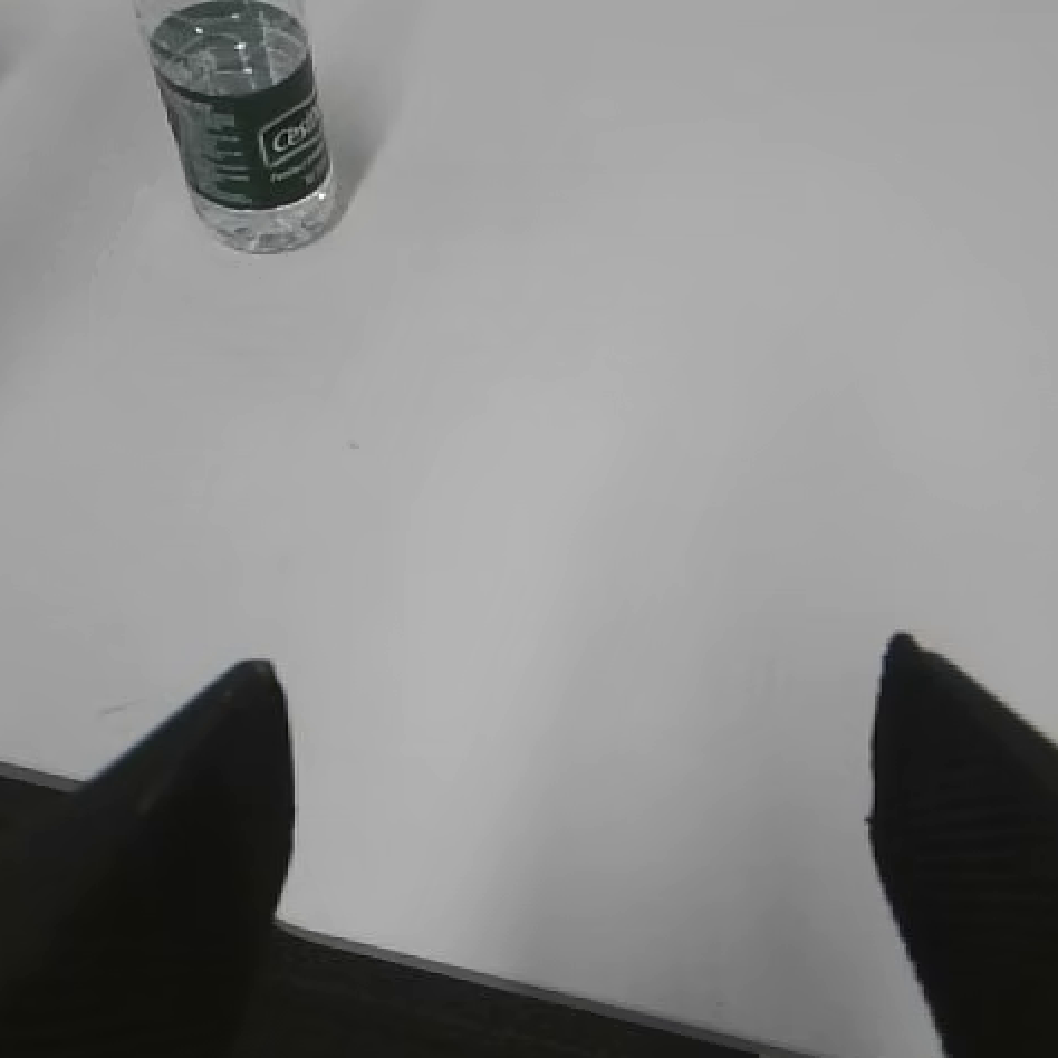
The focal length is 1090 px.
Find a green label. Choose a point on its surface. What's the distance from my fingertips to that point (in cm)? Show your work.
Where the fingertips would meet: at (585, 724), depth ≈ 12.1 cm
Green label: at (251, 146), depth ≈ 41.1 cm
Forward = object depth - fingertip depth = 41.1 - 12.1 = 29.0 cm
Right of the fingertips ≈ -12.8 cm
Down from the fingertips ≈ -15.5 cm
Total distance = √(forward² + right² + down²) = √(29.0² + (-12.8)² + (-15.5)²) = 35.3 cm
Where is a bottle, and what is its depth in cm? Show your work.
Pixel: (231, 61)
Edges: (174, 132), (317, 106)
Span in pixels = √((317 - 174)² + (132 - 106)²) = 145 px
Physical span ≈ 5.3 cm
Distance = focal length × physical span / span in pixels = 1090 × 5.3 / 145 = 39.8 cm
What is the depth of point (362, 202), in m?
0.48
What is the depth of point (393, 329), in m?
0.44
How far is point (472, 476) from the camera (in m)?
0.40
